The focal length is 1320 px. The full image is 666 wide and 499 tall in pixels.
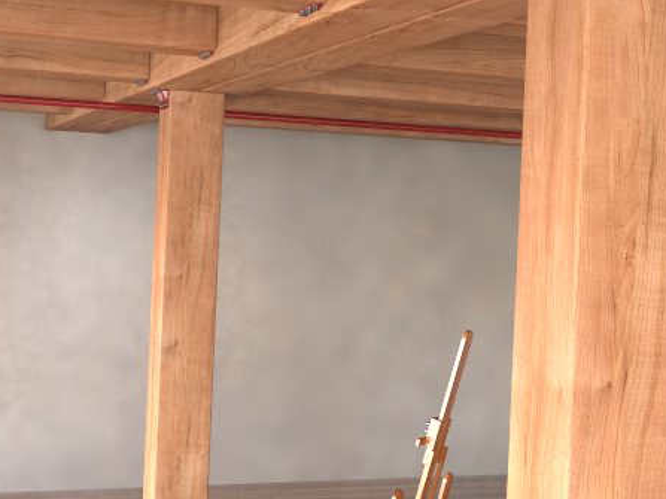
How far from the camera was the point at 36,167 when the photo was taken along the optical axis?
37.3ft

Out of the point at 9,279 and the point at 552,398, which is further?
the point at 9,279

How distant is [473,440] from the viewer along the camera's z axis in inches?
503

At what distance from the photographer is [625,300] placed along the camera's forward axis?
113 inches

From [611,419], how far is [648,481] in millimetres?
175

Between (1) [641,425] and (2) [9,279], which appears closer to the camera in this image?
(1) [641,425]

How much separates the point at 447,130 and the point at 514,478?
5504mm

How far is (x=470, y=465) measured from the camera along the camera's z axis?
41.9 feet

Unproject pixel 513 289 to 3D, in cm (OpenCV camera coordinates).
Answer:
(177, 39, 1286)

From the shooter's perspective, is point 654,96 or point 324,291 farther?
point 324,291

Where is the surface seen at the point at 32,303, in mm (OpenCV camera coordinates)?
(-2549, 453, 11405)

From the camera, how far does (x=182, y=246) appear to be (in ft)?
23.1

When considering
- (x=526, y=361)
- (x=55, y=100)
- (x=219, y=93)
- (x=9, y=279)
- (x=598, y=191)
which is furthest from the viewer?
(x=9, y=279)

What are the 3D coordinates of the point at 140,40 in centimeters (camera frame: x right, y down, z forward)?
(-79, -86, 546)

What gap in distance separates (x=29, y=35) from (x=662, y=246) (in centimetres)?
325

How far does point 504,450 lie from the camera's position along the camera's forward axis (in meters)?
12.9

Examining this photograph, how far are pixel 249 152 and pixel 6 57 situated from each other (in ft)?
17.5

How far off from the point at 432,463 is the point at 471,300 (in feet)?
29.5

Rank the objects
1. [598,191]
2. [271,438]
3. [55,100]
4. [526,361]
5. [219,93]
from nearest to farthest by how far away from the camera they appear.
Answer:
[598,191] → [526,361] → [219,93] → [55,100] → [271,438]

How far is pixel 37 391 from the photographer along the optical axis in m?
11.4

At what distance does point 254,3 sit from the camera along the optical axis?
14.0 ft

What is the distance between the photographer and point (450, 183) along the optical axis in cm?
1261

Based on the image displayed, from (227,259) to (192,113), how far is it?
4980 mm
